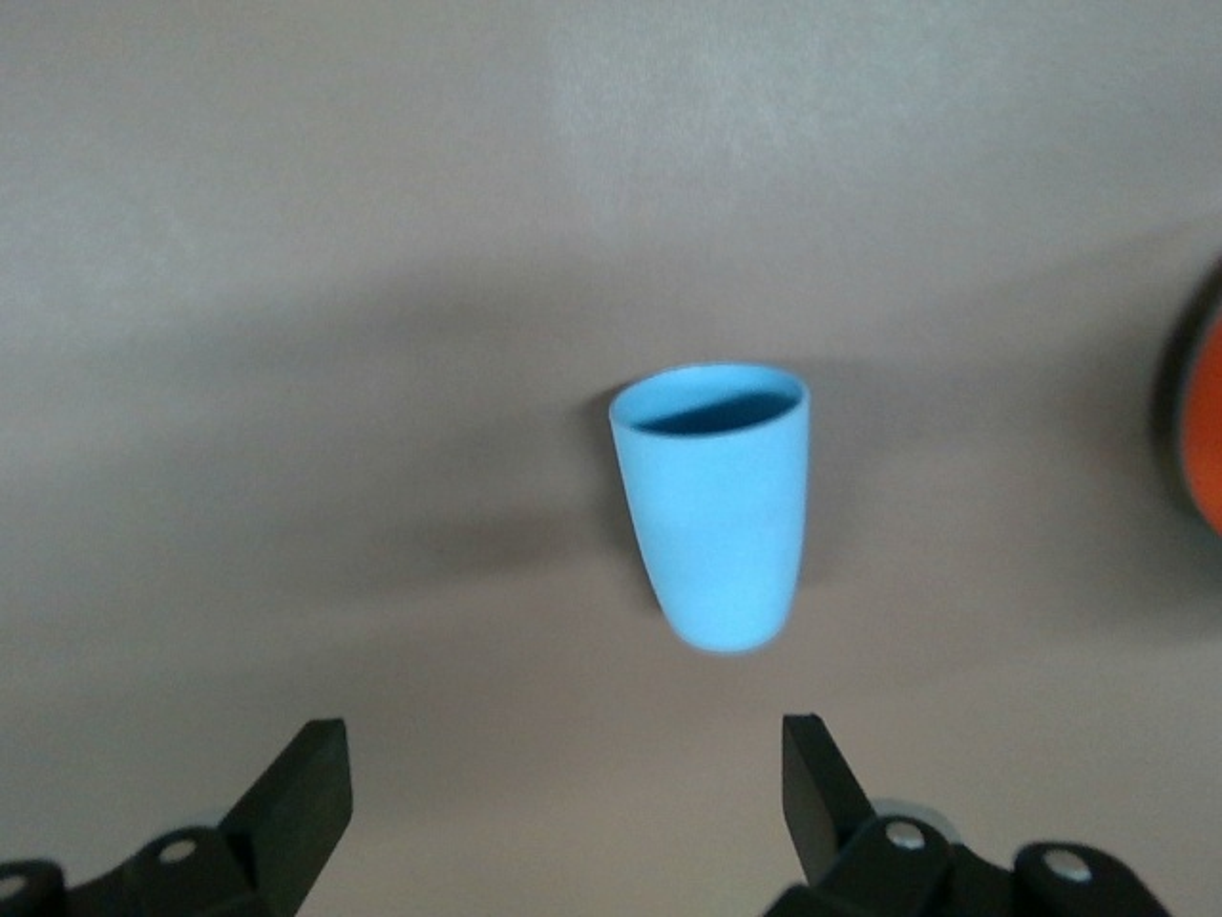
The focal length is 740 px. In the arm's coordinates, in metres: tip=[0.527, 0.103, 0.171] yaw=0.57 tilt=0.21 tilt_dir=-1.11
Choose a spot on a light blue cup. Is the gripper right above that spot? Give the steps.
Light blue cup: pixel (707, 553)
Going straight down, the gripper lands at: (596, 471)
Gap right in the image ~ 0.045 m
Gap up in the image ~ -0.017 m
Image right, in the arm's axes = (cos(yaw), sin(yaw)) = (cos(0.57), sin(0.57)) = (0.842, 0.540)
Image up, in the arm's axes = (-sin(yaw), cos(yaw)) = (-0.540, 0.842)
Move = gap right * image right + gap up * image up = 0.045 * (0.842, 0.540) + (-0.017) * (-0.540, 0.842) = (0.047, 0.010) m
New position = tip + move = (0.527, 0.103) + (0.047, 0.010) = (0.574, 0.113) m
Length of the move = sqrt(0.047**2 + 0.010**2) = 0.048 m
Lined up (within 0.02 m)? 0.048 >= 0.02, so no
